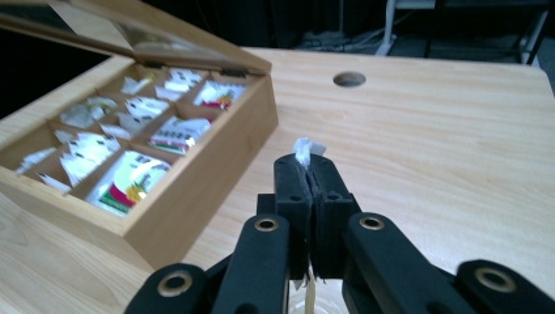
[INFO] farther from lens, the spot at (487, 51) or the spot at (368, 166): The spot at (487, 51).
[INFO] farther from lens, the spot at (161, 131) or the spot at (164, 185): The spot at (161, 131).
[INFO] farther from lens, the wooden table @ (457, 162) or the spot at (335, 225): The wooden table @ (457, 162).
